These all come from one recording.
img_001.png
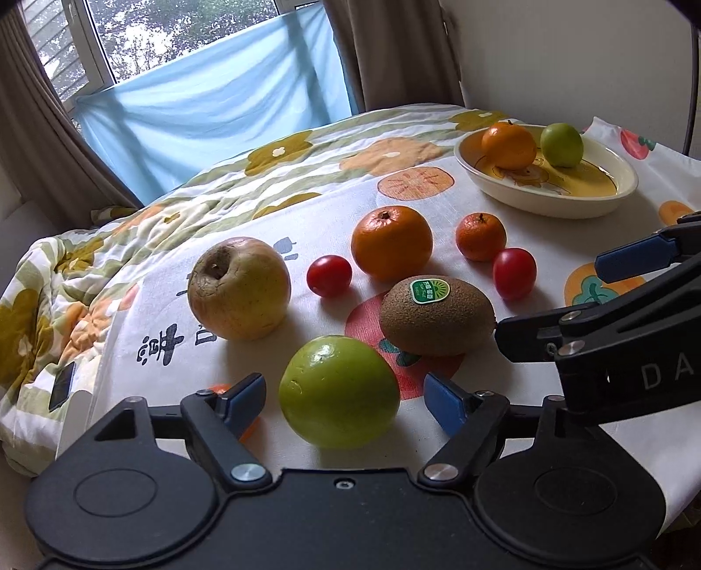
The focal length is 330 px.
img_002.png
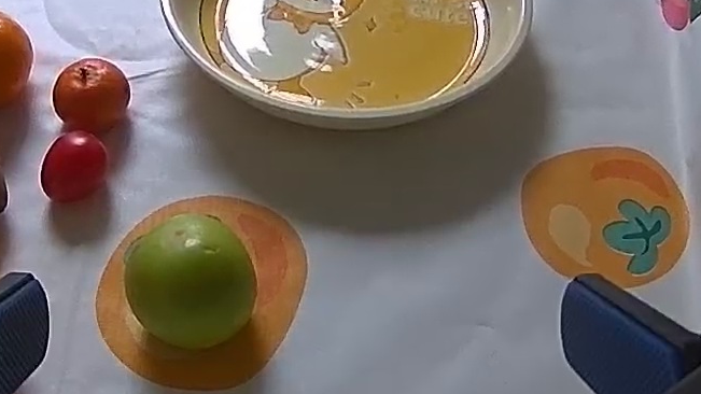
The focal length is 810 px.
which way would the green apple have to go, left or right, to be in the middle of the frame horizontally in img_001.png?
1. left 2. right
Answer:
1.
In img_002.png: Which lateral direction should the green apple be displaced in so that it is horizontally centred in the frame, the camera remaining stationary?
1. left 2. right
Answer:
2.
